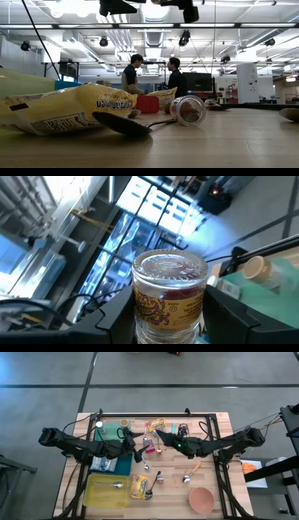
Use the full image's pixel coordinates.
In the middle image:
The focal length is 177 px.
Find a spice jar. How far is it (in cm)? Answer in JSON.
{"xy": [169, 299], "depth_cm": 8.5}
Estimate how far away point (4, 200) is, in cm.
192.7
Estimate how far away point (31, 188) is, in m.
2.21
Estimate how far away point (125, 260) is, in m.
3.94
